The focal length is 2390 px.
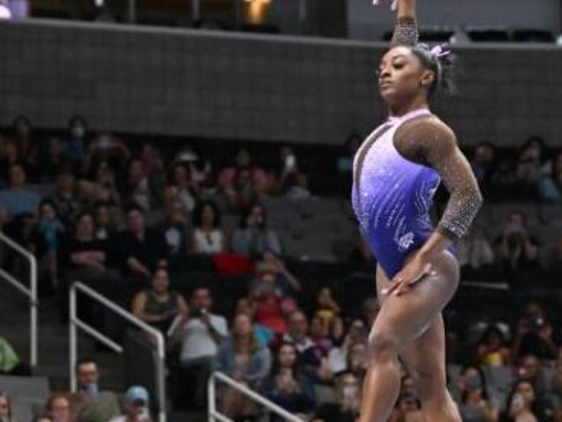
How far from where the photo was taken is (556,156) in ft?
77.5

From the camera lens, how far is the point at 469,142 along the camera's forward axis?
2478 centimetres

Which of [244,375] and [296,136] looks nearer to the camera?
[244,375]

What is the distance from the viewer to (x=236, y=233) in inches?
801

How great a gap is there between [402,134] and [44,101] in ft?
50.2

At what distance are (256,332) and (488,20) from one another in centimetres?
873

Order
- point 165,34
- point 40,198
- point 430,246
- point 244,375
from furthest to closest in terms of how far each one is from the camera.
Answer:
point 165,34 → point 40,198 → point 244,375 → point 430,246

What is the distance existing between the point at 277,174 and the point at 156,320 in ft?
16.9

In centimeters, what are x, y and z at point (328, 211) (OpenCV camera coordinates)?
(43, 0, 2193)

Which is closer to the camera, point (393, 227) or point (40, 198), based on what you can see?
point (393, 227)

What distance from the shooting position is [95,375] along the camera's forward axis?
16.4m

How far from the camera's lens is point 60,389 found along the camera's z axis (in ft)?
58.6

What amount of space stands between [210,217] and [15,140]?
2388 mm

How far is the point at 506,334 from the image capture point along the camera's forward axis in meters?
18.8

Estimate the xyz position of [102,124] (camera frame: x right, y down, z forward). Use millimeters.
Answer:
(-1780, -867, 23944)

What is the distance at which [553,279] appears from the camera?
20.8 m

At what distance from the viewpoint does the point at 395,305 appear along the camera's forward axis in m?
8.71

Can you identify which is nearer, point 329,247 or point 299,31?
point 329,247

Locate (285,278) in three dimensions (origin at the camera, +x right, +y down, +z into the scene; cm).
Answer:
(4, 54, 1918)

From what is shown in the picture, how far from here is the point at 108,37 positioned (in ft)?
79.4

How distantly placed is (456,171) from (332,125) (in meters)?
16.2

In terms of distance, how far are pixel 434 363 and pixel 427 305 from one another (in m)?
0.28

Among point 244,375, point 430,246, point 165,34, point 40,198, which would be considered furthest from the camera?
point 165,34
